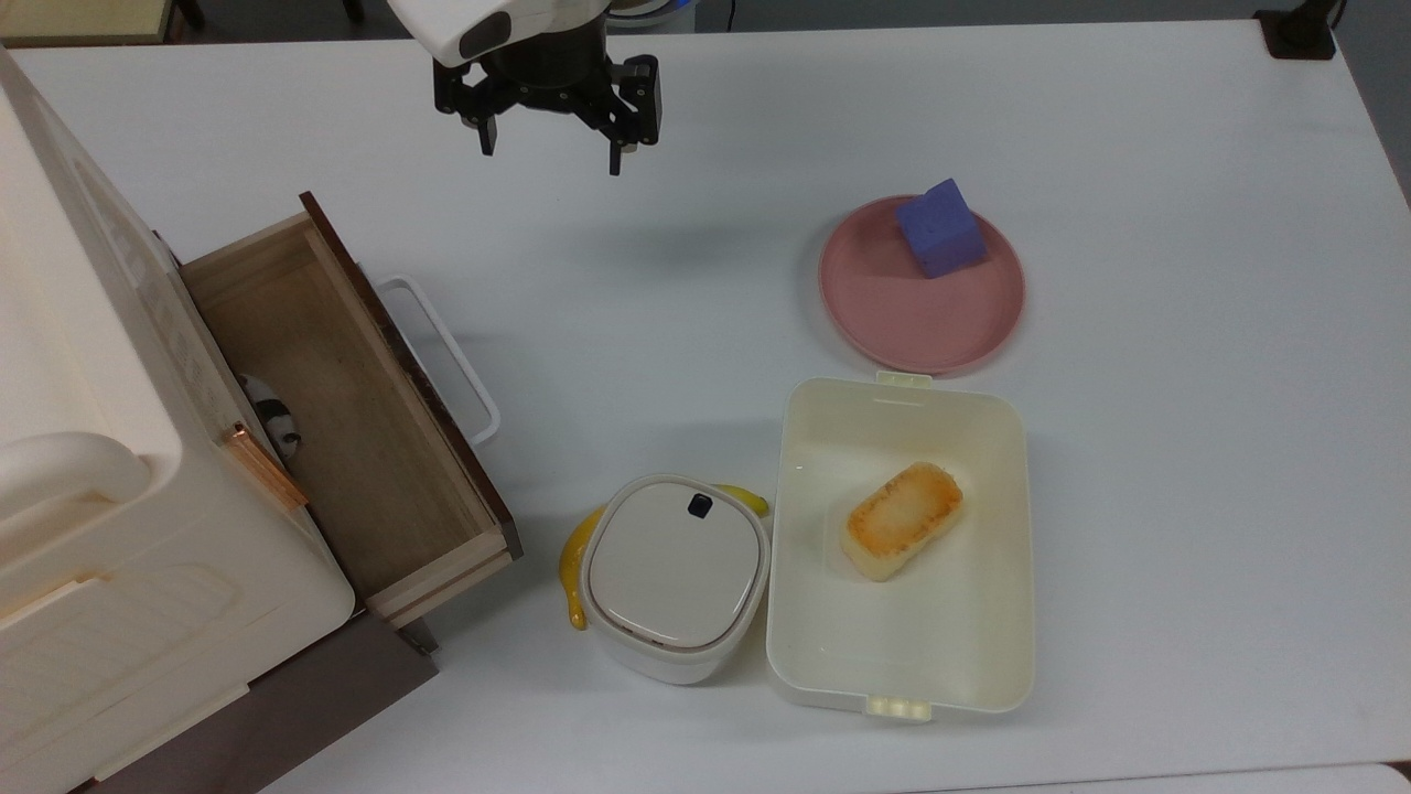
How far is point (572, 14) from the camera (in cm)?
54.0
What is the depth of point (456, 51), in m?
0.520
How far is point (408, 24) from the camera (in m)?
0.516
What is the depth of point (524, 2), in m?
0.516
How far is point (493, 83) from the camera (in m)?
0.655
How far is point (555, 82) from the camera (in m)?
0.593
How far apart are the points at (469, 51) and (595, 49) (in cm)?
9.3
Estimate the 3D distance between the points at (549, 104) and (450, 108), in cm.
7.0
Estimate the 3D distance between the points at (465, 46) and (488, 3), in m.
0.027
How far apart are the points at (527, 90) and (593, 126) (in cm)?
5.1
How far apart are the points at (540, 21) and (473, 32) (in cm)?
3.9
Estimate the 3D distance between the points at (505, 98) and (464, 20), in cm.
13.3
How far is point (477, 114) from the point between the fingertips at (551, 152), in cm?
6.7
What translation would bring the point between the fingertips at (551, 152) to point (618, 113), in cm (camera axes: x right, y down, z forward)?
5.2, -1.8, -3.8
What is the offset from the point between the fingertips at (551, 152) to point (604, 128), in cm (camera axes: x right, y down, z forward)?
4.4, -0.3, -5.3
